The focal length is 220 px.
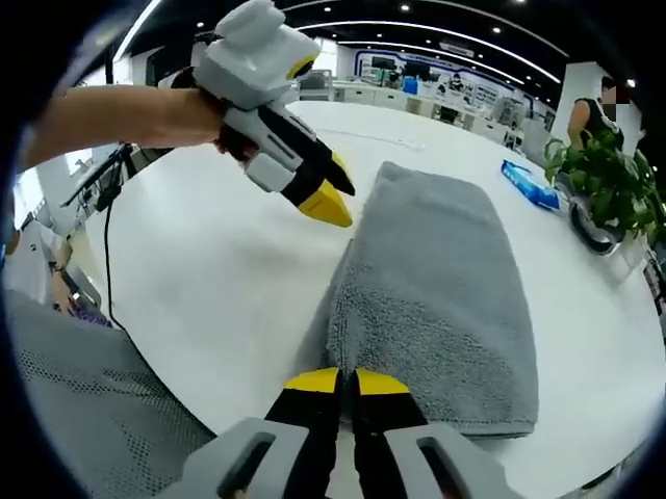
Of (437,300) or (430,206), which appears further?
(430,206)

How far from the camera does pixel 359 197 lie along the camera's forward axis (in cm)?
27.2

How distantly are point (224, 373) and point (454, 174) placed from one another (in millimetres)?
458

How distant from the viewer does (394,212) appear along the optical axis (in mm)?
227

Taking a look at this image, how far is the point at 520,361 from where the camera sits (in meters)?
0.109

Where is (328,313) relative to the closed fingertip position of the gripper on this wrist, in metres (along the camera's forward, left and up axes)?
(0.037, 0.022, 0.020)

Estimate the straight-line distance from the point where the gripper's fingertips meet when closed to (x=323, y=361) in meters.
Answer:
0.029

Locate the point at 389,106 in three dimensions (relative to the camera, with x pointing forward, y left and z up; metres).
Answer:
(2.010, -0.541, 1.870)

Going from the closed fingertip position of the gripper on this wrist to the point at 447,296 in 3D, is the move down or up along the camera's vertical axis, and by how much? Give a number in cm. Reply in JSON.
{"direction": "up", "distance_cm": 3.3}

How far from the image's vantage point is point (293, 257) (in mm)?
200

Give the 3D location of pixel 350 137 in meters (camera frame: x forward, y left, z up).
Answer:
(0.452, -0.017, 0.305)

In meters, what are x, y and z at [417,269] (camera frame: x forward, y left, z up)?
(0.168, -0.060, -0.002)

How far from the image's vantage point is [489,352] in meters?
0.115

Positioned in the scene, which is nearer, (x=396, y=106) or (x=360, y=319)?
(x=360, y=319)

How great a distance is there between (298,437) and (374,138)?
550 mm

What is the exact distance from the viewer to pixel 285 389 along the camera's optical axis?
81 millimetres

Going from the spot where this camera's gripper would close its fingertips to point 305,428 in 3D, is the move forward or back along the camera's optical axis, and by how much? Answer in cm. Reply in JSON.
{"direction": "back", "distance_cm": 7.1}

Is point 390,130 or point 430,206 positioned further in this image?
point 390,130

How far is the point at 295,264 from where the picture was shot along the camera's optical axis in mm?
195

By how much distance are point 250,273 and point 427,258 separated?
156 mm

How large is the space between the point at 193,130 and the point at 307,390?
0.580 ft

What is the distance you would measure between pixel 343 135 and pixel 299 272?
424mm

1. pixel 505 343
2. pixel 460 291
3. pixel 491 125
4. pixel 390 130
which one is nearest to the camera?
pixel 505 343

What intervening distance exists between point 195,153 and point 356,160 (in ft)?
1.436

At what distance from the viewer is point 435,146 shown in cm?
47.6

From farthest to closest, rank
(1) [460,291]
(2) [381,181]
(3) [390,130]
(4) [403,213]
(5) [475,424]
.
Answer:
(3) [390,130], (2) [381,181], (4) [403,213], (1) [460,291], (5) [475,424]

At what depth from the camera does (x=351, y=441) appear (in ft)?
0.341
